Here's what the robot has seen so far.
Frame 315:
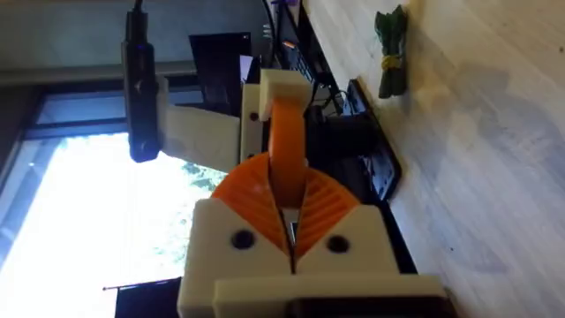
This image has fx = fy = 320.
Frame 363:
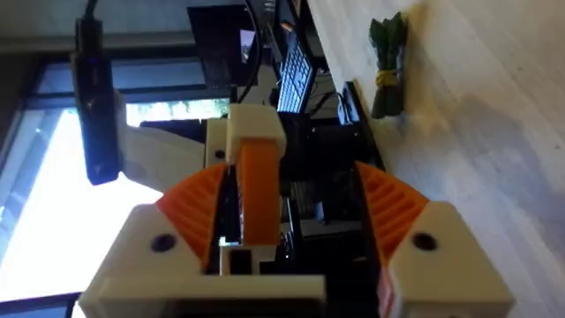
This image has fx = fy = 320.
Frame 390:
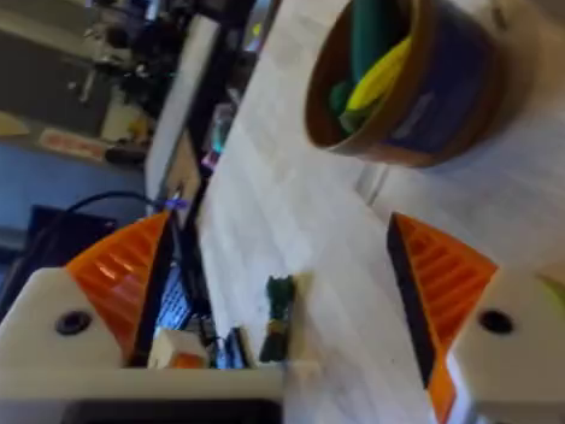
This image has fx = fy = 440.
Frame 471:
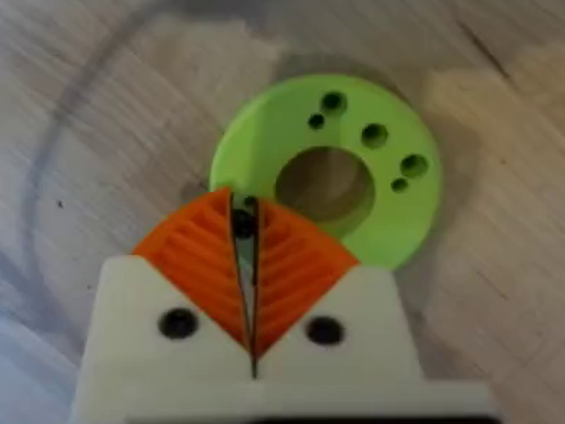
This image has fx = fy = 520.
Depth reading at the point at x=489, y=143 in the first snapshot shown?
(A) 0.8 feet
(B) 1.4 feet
(A)
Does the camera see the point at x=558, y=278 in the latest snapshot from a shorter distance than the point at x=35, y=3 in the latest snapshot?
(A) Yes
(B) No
(B)
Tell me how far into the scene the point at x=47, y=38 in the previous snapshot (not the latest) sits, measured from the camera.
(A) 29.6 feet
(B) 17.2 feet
(B)
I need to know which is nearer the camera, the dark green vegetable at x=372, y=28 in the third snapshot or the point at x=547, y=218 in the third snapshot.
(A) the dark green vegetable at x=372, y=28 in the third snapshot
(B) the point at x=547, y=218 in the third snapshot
(B)
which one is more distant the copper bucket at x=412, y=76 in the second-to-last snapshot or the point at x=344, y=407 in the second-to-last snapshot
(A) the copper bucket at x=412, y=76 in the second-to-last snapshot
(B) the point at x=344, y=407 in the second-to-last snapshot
(B)
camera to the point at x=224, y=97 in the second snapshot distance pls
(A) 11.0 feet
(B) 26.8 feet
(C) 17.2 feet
(A)
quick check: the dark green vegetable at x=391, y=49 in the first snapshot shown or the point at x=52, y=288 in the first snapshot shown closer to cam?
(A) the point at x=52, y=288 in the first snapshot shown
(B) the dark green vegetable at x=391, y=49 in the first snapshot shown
(B)
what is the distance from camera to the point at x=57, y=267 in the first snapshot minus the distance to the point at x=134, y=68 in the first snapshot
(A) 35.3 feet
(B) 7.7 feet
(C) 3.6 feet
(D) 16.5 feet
(B)
